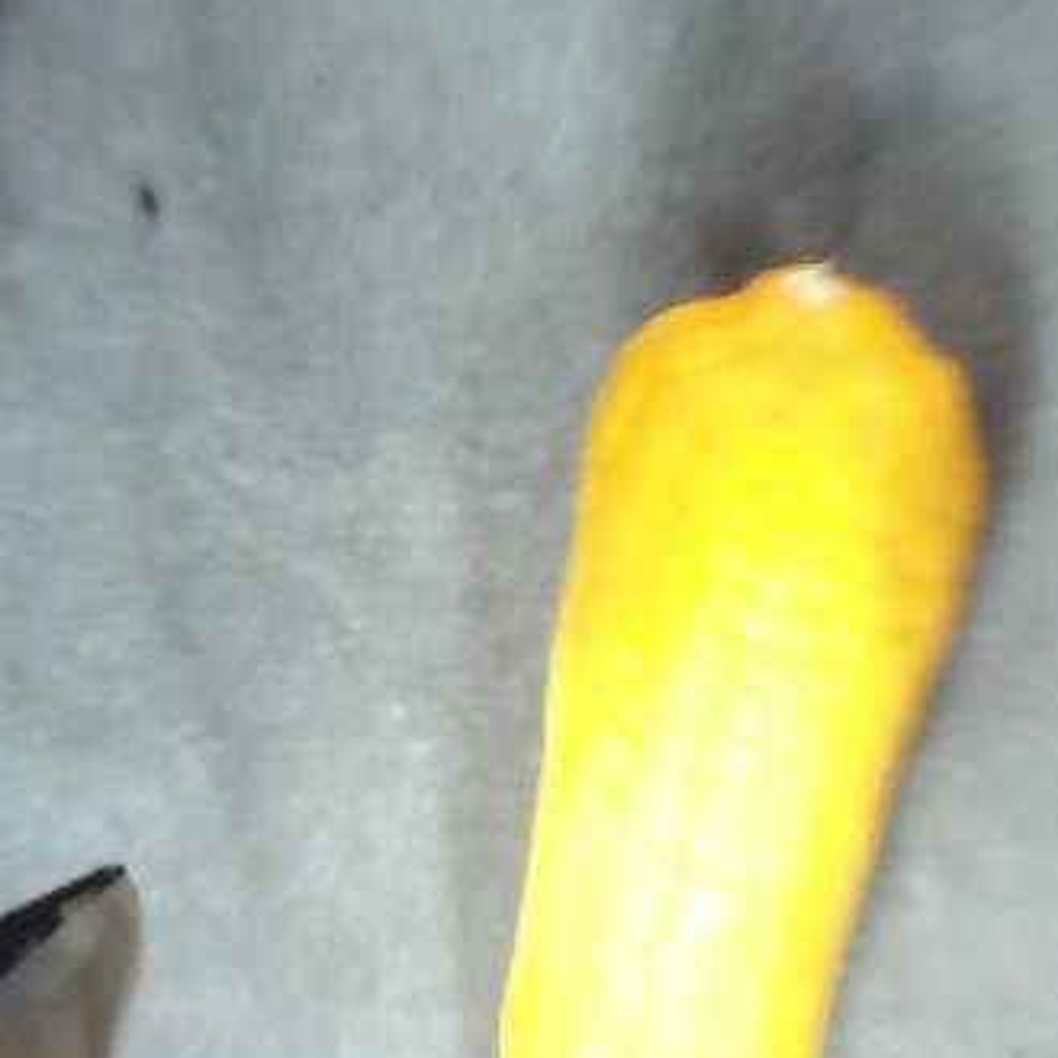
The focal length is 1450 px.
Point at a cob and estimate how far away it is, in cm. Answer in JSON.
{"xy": [725, 792], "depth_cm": 15.9}
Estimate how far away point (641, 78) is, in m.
0.183
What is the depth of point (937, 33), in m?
0.171
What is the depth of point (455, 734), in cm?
21.0
